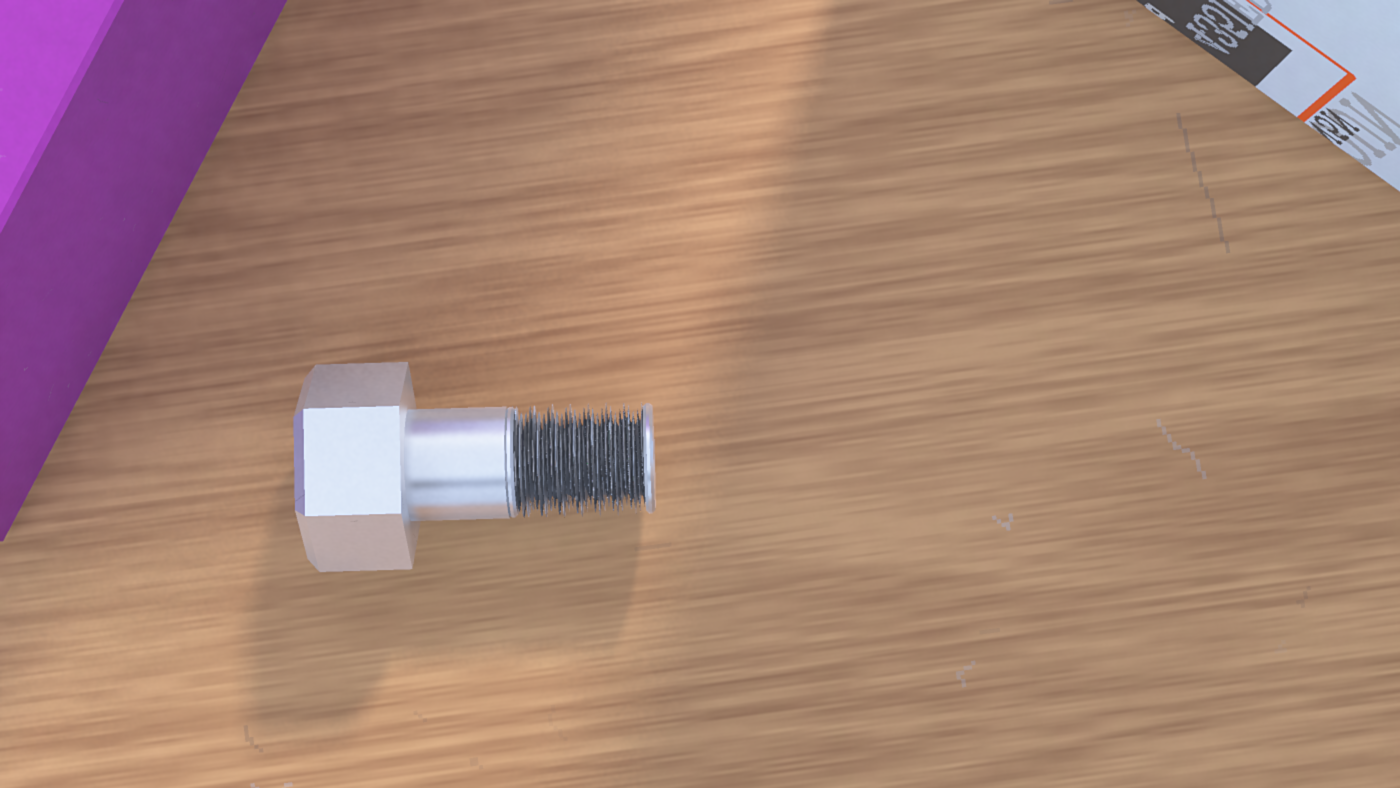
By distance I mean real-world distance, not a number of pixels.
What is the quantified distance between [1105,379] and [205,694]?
0.136 m

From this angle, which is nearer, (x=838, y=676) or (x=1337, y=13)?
(x=1337, y=13)

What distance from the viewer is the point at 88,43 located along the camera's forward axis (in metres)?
0.314

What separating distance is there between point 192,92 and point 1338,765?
7.32 inches

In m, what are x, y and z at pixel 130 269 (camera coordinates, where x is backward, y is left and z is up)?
(-0.375, 0.080, 0.018)

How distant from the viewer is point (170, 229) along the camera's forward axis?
38.4cm

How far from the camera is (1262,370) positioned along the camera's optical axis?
382 millimetres

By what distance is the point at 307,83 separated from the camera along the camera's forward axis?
386 mm

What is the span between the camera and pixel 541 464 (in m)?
0.363

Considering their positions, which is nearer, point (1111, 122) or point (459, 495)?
point (459, 495)

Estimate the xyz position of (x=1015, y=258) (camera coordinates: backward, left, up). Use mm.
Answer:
(-383, -46, 20)

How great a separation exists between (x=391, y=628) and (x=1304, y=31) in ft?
0.495

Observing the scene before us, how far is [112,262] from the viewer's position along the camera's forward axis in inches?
14.33

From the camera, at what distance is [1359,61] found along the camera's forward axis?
347 millimetres

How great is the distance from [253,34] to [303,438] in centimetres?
6.2

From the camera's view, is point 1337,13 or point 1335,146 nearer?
point 1337,13

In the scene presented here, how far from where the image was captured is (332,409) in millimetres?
356
